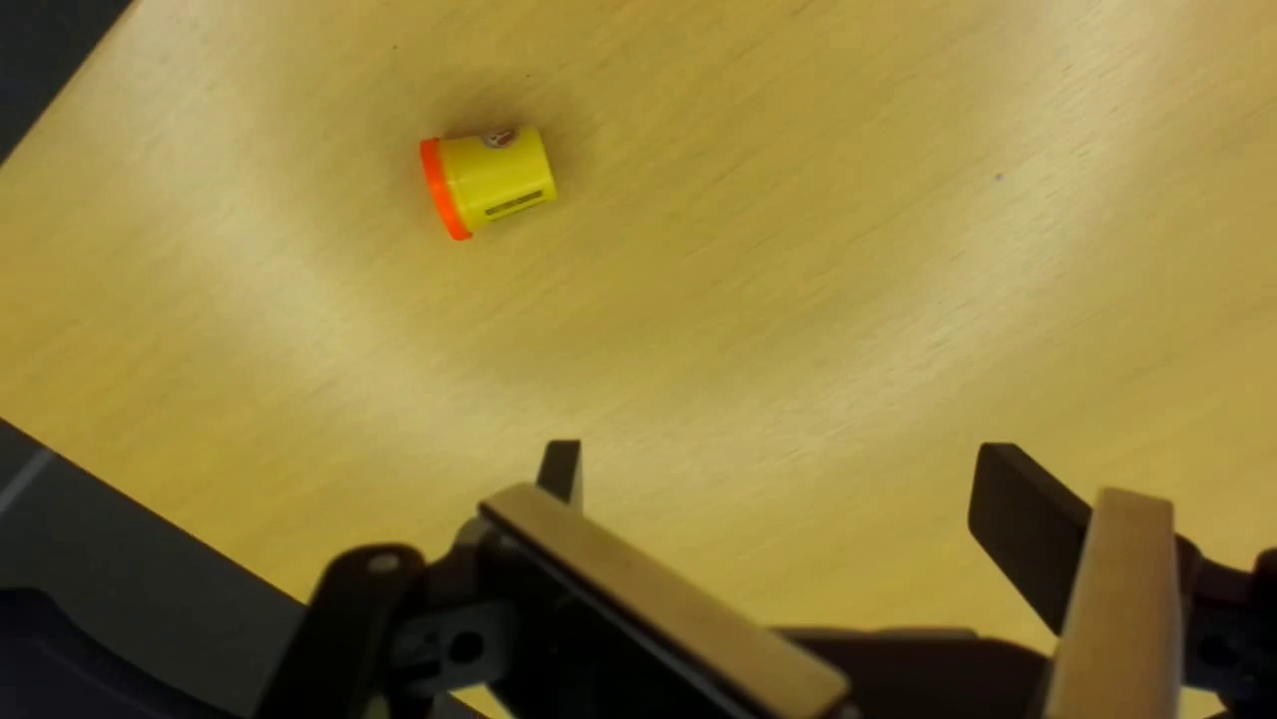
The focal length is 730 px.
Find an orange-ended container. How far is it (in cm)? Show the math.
Pixel: (490, 178)
Opposite edges: (431, 194), (547, 159)
Apparent span = √((547 - 431)² + (194 - 159)²) = 121 px
Physical span ≈ 5.6 cm
Depth = focal length × physical span / apparent span = 730 × 5.6 / 121 = 33.8 cm
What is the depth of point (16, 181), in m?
0.384
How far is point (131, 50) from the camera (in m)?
0.352
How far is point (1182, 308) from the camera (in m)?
0.447
